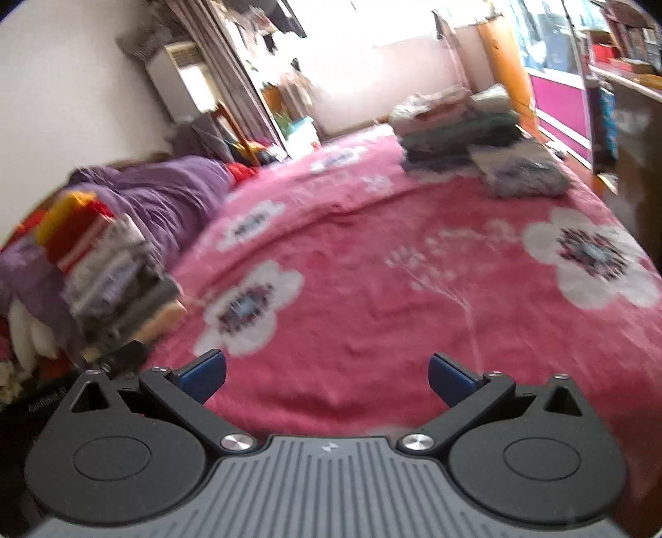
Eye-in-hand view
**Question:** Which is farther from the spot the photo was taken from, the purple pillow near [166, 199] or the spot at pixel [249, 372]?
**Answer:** purple pillow near [166, 199]

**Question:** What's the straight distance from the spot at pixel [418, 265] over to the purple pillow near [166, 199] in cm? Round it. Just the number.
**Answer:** 85

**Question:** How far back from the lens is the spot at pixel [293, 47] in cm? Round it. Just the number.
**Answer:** 268

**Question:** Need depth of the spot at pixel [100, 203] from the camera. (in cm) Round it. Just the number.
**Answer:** 57

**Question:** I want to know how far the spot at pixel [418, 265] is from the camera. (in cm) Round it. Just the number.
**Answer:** 44

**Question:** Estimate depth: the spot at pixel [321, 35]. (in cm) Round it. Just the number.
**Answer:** 261

